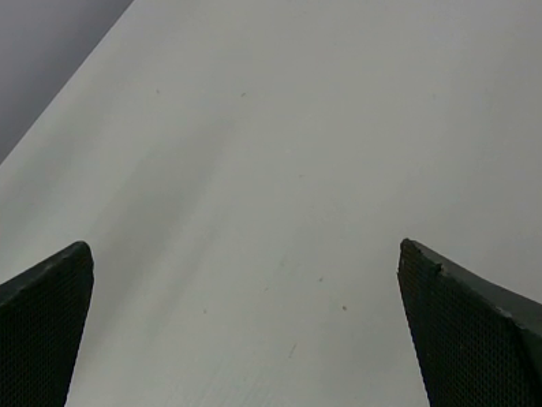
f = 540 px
Query: What's the camera's distance to the point at <316, 399> (millimeters)? Leave out the unit.
Result: 347
Query: Distance of the point at <529, 325> from the lens (millimeters)? Leave out the unit.
Result: 91
Query: How far would I have to move to get from the point at <316, 399> to the point at <529, 325> in a straight line (millimeters)? Leave out the unit.
Result: 278
Query: Distance from camera to the point at <483, 325>: does it exceed 70 millimeters?
Result: Yep.
Query: What's the camera-distance offset of the point at <126, 320> beyond the point at <190, 398> (millimeters)? Leave out the unit.
Result: 66
